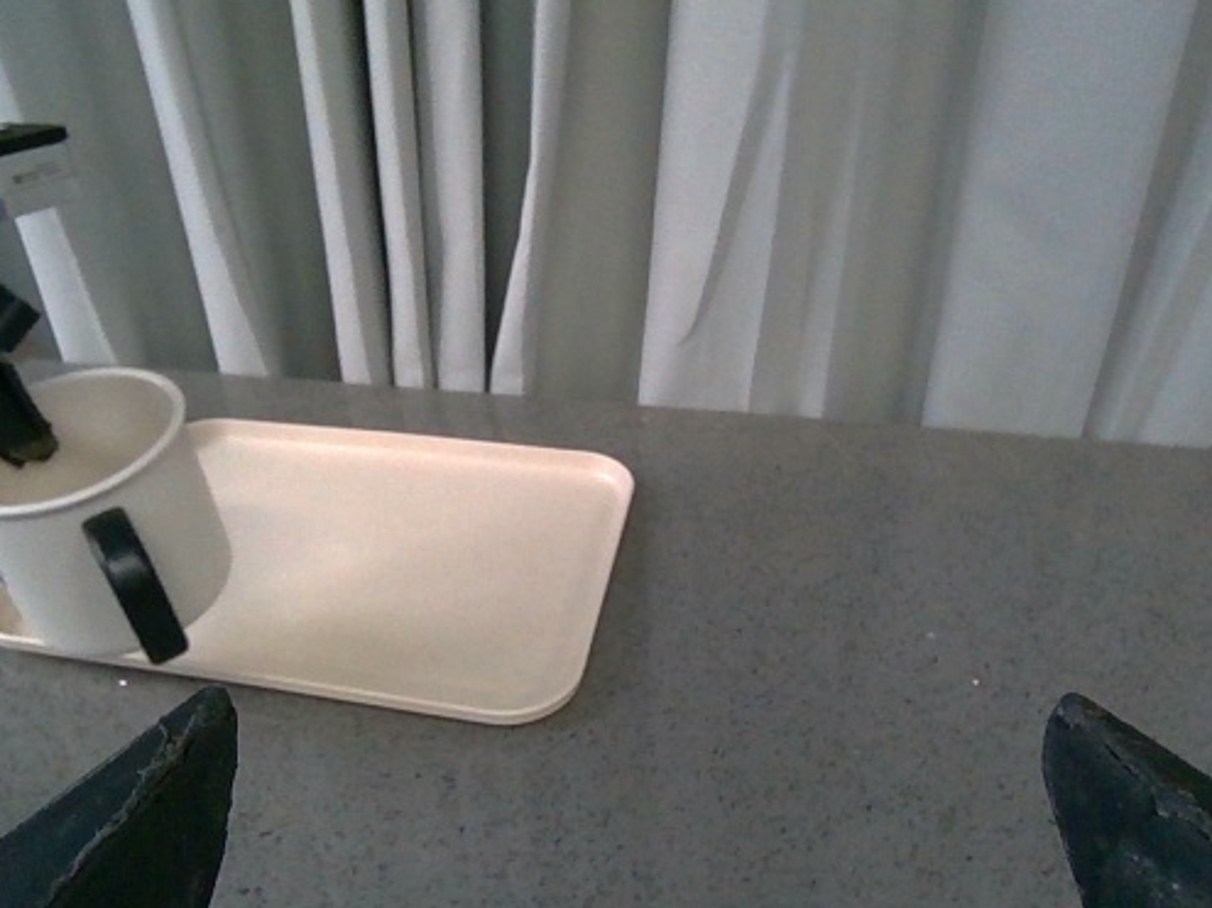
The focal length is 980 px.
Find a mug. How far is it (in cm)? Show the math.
Position in the image: (101, 537)
Opposite edges: (5, 585), (196, 461)
Size in the image = √((196 − 5)² + (585 − 461)²) = 228 px
True size ≈ 8.8 cm
Distance from the camera = focal length × true size / size in the image = 980 × 8.8 / 228 = 37.8 cm
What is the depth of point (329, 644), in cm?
47.2
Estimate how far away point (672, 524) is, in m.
0.56
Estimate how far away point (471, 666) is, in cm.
46.0
